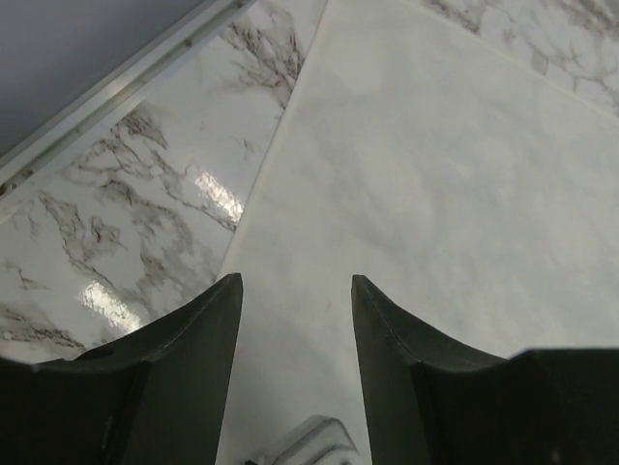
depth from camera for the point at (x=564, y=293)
Maybe 400 millimeters.

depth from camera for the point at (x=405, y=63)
Maybe 368 millimeters.

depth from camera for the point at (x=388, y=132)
Maybe 360 millimeters.

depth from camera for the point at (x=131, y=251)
Maybe 301 millimeters.

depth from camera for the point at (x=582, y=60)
Maybe 423 millimeters.

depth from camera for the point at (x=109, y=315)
Maybe 295 millimeters.

